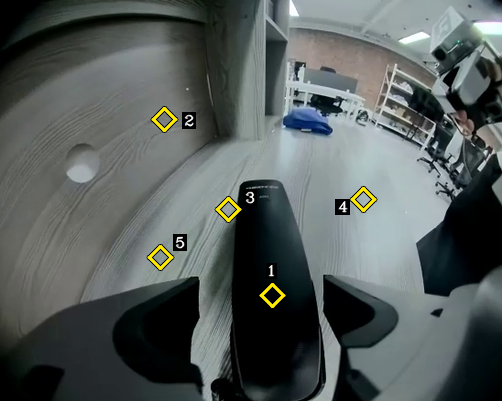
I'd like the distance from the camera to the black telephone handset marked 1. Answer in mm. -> 89
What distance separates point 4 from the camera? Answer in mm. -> 194
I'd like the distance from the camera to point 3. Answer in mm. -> 194
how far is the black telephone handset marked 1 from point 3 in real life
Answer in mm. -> 128
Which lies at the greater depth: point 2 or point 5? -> point 2
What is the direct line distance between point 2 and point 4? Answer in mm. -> 381
